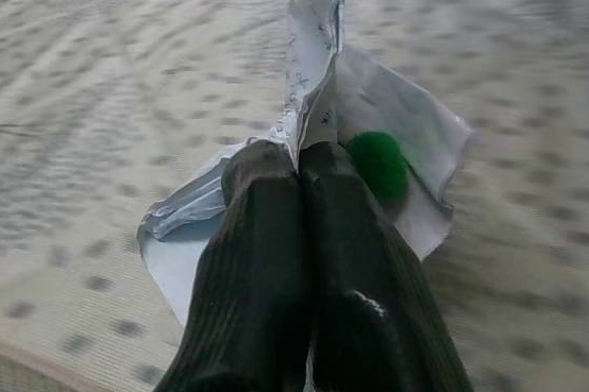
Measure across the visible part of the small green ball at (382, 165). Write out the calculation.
True span ≈ 2.3 cm
Endpoints: (364, 132), (401, 201)
Span in pixels = sqrt((401 - 364)^2 + (201 - 132)^2) = 78 px
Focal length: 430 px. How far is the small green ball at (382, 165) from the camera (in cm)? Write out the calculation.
Distance from the camera = focal length * true span / span in pixels = 430 * 2.3 / 78 = 12.7 cm
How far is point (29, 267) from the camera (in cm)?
14.9
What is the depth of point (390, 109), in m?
0.131
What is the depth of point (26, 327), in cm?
13.4
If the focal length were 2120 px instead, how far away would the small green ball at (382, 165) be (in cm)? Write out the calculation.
Distance from the camera = focal length * true span / span in pixels = 2120 * 2.3 / 78 = 62.5 cm
